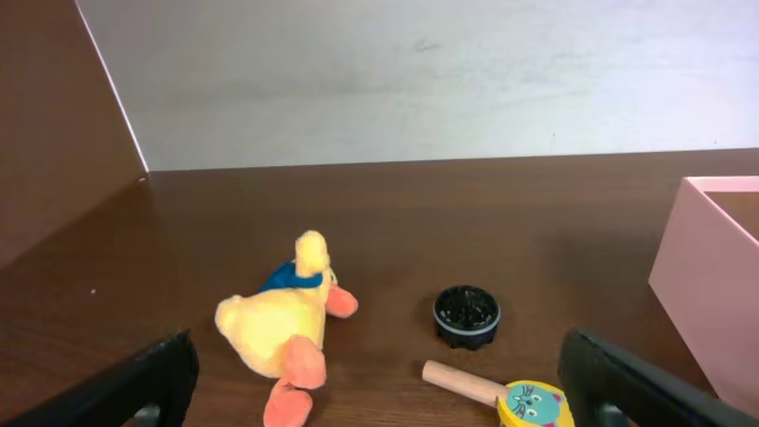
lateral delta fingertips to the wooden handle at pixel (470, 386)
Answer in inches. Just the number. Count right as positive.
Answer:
2.4
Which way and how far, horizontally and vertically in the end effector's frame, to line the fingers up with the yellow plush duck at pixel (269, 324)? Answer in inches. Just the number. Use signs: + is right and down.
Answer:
[-3.0, 4.5]
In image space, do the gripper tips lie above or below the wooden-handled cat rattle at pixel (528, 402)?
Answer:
above
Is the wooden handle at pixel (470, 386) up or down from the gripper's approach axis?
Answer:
down
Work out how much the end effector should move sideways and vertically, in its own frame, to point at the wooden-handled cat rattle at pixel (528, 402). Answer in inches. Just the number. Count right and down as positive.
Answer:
[3.6, 5.4]
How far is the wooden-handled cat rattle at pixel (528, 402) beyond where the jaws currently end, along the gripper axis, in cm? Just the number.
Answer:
9.2
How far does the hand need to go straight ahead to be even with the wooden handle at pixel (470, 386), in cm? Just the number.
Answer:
11.1
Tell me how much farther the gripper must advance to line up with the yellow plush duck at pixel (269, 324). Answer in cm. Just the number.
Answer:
13.5
